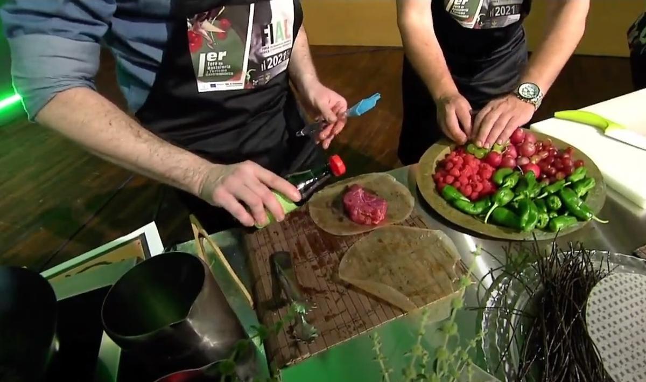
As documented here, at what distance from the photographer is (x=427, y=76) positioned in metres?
1.29

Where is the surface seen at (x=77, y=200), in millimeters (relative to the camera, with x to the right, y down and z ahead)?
(-1141, 43, 2473)

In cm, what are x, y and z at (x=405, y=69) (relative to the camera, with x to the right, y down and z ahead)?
(25, -37, 164)

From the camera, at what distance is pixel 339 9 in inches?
131

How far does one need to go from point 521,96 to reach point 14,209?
7.42ft

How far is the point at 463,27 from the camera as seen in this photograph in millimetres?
1379

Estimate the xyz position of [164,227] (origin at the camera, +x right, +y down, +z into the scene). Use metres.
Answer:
(-0.69, 0.16, 2.32)

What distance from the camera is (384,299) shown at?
826 millimetres

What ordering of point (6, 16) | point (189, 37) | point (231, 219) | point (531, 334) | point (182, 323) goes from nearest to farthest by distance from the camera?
point (182, 323) < point (531, 334) < point (6, 16) < point (189, 37) < point (231, 219)

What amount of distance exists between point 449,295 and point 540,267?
0.46 ft

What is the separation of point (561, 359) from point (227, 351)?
419mm

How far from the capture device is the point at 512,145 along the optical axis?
110 centimetres

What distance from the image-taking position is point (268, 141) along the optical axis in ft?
4.16

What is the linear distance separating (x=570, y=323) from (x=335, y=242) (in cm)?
40

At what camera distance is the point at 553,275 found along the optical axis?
776 millimetres

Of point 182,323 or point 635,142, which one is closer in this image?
point 182,323

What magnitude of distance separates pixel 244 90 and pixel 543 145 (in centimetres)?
64

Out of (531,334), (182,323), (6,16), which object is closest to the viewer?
(182,323)

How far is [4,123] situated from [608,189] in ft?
10.1

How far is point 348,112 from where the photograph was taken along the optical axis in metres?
1.13

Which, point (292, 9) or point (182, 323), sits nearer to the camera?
point (182, 323)

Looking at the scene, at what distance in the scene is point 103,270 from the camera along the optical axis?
0.88m

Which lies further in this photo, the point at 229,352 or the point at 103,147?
the point at 103,147
